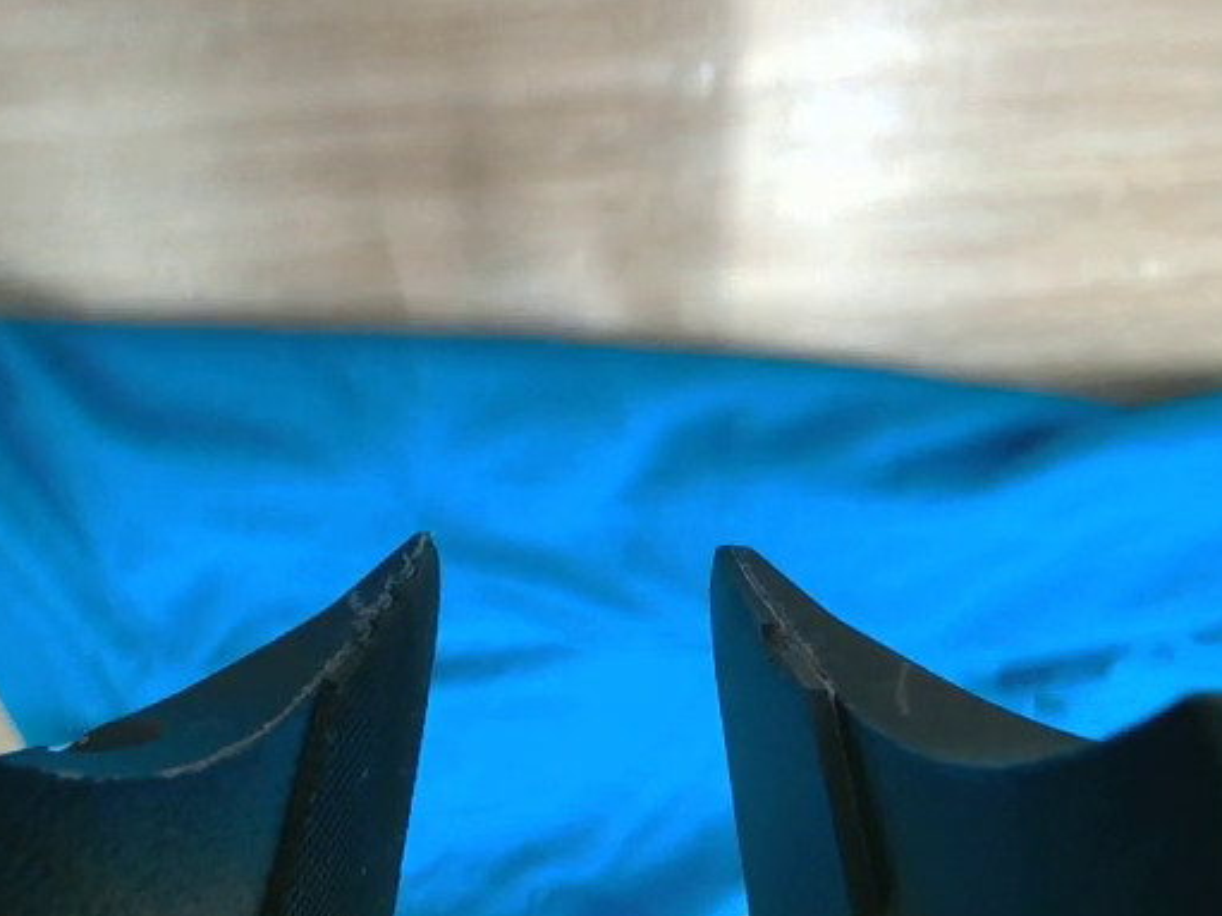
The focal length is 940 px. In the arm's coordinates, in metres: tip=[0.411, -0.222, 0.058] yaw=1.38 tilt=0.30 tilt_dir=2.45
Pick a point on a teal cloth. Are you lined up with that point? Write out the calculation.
Teal cloth: at (551, 436)
Going straight down, the gripper lands at: (553, 422)
Offset right in the image ≈ 0.000 m
Offset up in the image ≈ -0.003 m
Image right, in the arm's axes = (cos(yaw), sin(yaw)) = (cos(1.38), sin(1.38)) = (0.190, 0.982)
Image up, in the arm's axes = (-sin(yaw), cos(yaw)) = (-0.982, 0.190)
Move = offset right × image right + offset up × image up = 0.000 × (0.190, 0.982) + (-0.003) × (-0.982, 0.190) = (0.003, -0.001) m
Goal = tip + move = (0.411, -0.222) + (0.003, -0.001) = (0.414, -0.223) m
Distance to move = √(0.003² + (-0.001)²) = 0.003 m
Lined up (within 0.02 m)? 0.003 < 0.02, so yes
